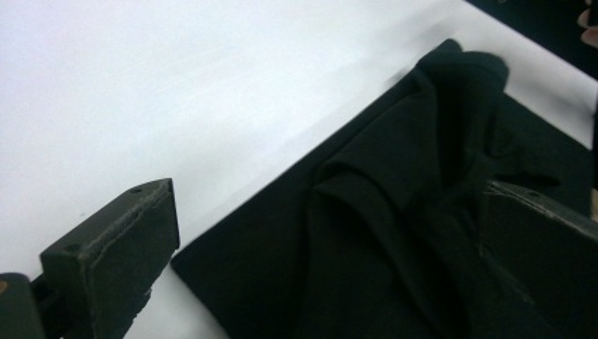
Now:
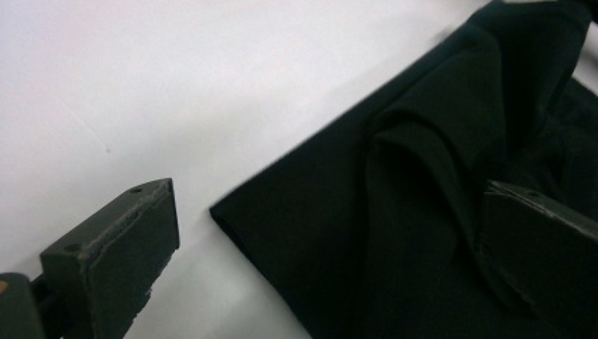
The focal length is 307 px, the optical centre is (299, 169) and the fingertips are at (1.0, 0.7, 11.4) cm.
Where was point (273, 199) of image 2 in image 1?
[224, 249]
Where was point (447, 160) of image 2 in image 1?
[380, 204]
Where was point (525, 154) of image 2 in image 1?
[457, 191]
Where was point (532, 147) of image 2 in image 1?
[463, 184]
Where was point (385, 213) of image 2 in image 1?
[325, 255]
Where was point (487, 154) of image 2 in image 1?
[421, 193]
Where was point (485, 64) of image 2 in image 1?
[422, 111]
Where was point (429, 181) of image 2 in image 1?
[364, 224]
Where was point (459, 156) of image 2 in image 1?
[391, 199]
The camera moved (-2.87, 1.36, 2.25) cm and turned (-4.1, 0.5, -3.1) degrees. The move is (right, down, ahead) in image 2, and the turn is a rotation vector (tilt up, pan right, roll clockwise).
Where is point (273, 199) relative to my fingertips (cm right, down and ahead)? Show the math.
Match in image 1: (224, 249)
Lens distortion: small
With the camera's turn undone = (224, 249) rotated by (4.1, -0.5, 3.1) degrees = (219, 222)
Parallax in x = 219 - 273 = -54 px
Pixels from centre = 219 - 299 = -80 px
Depth = (focal length · move right - pixels from centre · move ahead) / parallax = (307 · (-2.87) - (-80) · 2.25) / (-54) = (-881.09 - (-180)) / (-54) = -701.09 / (-54) = 13.0 cm
Right of the camera = (x - centre x) · depth / focal length = (273 - 299) · 13.0 / 307 = -1.1 cm
Down from the camera = (y - centre y) · depth / focal length = (199 - 169) · 13.0 / 307 = 1.3 cm
From the fingertips = (right, down, depth) - fingertips = (-1.1, 1.3, 13.0) - (1.0, 0.7, 11.4) = (-2.1, 0.6, 1.6) cm
Would closing now pinch that exact spot? maybe
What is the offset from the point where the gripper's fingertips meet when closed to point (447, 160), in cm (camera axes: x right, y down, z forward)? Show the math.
Match in image 1: (380, 204)
Lens distortion: small
With the camera's turn undone = (380, 204) rotated by (4.1, -0.5, 3.1) degrees = (375, 186)
Parallax in x = 375 - 447 = -72 px
Pixels from centre = 375 - 299 = 76 px
Depth = (focal length · move right - pixels from centre · move ahead) / parallax = (307 · (-2.87) - 76 · 2.25) / (-72) = (-881.09 - 171) / (-72) = -1052.09 / (-72) = 14.6 cm
Right of the camera = (x - centre x) · depth / focal length = (447 - 299) · 14.6 / 307 = 7.0 cm
Down from the camera = (y - centre y) · depth / focal length = (160 - 169) · 14.6 / 307 = -0.4 cm
From the fingertips = (right, down, depth) - fingertips = (7.0, -0.4, 14.6) - (1.0, 0.7, 11.4) = (6.0, -1.1, 3.2) cm
Would closing now pinch that exact spot? no
